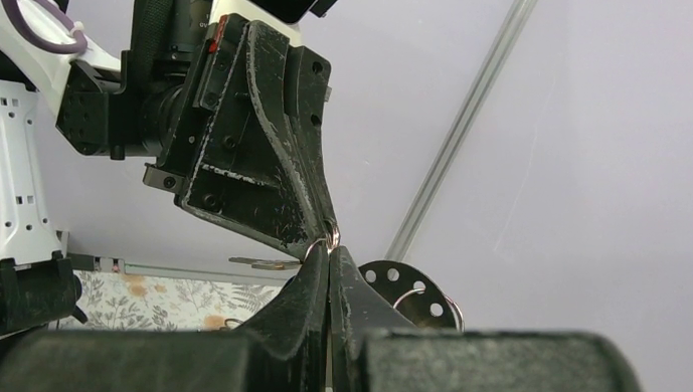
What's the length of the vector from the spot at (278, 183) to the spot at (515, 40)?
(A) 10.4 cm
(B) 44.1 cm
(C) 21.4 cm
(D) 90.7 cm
D
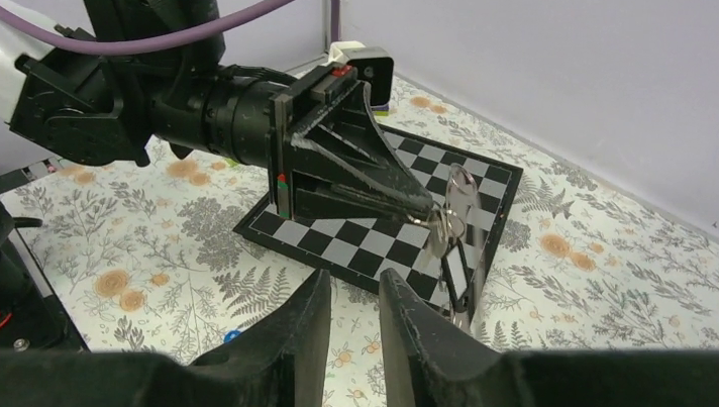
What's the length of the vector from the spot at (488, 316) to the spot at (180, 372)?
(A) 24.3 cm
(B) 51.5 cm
B
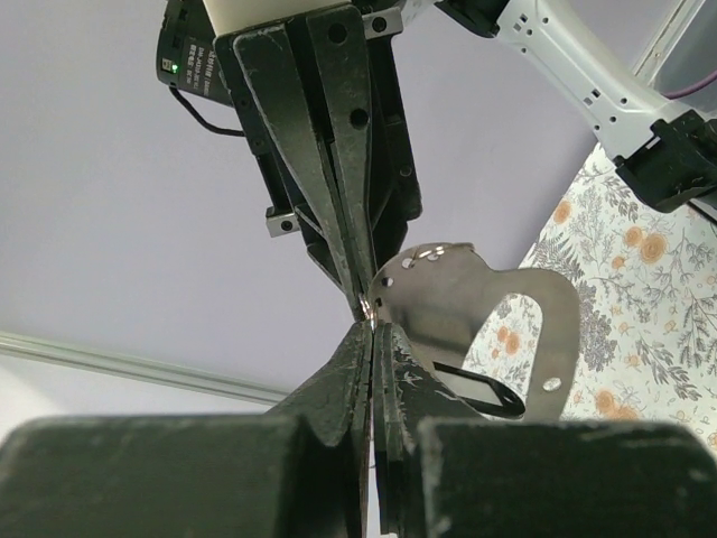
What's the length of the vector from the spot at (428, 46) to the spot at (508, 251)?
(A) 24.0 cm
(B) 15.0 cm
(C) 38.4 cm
C
